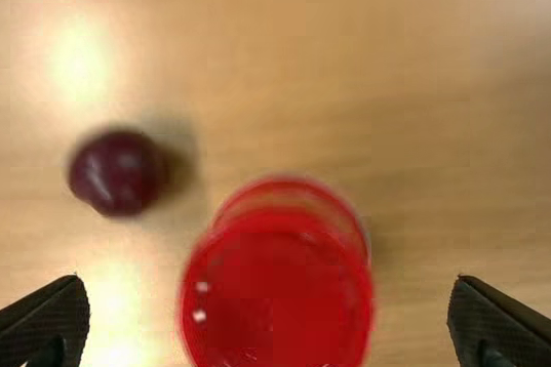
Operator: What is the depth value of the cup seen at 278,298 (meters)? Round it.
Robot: 0.12 m
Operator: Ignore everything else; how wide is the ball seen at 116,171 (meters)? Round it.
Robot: 0.05 m
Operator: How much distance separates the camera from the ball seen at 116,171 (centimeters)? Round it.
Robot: 21 cm
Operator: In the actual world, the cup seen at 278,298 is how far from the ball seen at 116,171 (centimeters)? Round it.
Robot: 12 cm
